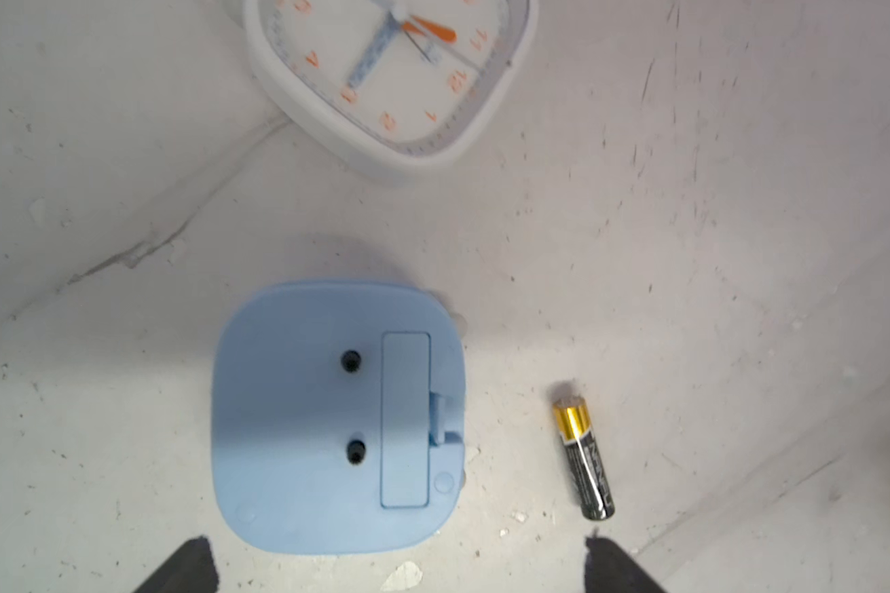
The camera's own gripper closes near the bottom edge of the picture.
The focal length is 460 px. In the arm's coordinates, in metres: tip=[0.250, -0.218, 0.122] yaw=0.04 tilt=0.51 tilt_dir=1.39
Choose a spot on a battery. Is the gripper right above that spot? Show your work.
Battery: pixel (571, 407)
Going straight down, the gripper lands at: (383, 467)
Error right in the picture ≈ 0.083 m
Error up in the picture ≈ 0.013 m
Picture right, in the arm's axes = (cos(yaw), sin(yaw)) = (cos(0.04), sin(0.04)) = (0.999, 0.040)
Picture up, in the arm's axes = (-sin(yaw), cos(yaw)) = (-0.040, 0.999)
Move = error right * picture right + error up * picture up = 0.083 * (0.999, 0.040) + 0.013 * (-0.040, 0.999) = (0.082, 0.016) m
Target = tip + move = (0.250, -0.218) + (0.082, 0.016) = (0.332, -0.202) m
Length of the move = sqrt(0.082^2 + 0.016^2) = 0.084 m
Lined up (within 0.02 m)? 0.084 >= 0.02, so no
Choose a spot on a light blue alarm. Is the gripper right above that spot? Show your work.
Light blue alarm: pixel (340, 359)
Going straight down, the gripper lands at: (383, 467)
Error right in the picture ≈ -0.015 m
Error up in the picture ≈ 0.036 m
Picture right, in the arm's axes = (cos(yaw), sin(yaw)) = (cos(0.04), sin(0.04)) = (0.999, 0.040)
Picture up, in the arm's axes = (-sin(yaw), cos(yaw)) = (-0.040, 0.999)
Move = error right * picture right + error up * picture up = -0.015 * (0.999, 0.040) + 0.036 * (-0.040, 0.999) = (-0.016, 0.035) m
Target = tip + move = (0.250, -0.218) + (-0.016, 0.035) = (0.234, -0.183) m
Length of the move = sqrt((-0.016)^2 + 0.035^2) = 0.038 m
Lined up (within 0.02 m)? 0.038 >= 0.02, so no
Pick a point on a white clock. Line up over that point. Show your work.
White clock: pixel (390, 3)
Going straight down, the gripper lands at: (383, 467)
Error right in the picture ≈ 0.003 m
Error up in the picture ≈ 0.153 m
Picture right, in the arm's axes = (cos(yaw), sin(yaw)) = (cos(0.04), sin(0.04)) = (0.999, 0.040)
Picture up, in the arm's axes = (-sin(yaw), cos(yaw)) = (-0.040, 0.999)
Move = error right * picture right + error up * picture up = 0.003 * (0.999, 0.040) + 0.153 * (-0.040, 0.999) = (-0.003, 0.153) m
Target = tip + move = (0.250, -0.218) + (-0.003, 0.153) = (0.247, -0.065) m
Length of the move = sqrt((-0.003)^2 + 0.153^2) = 0.153 m
Already lined up (within 0.02 m)? 0.153 >= 0.02, so no
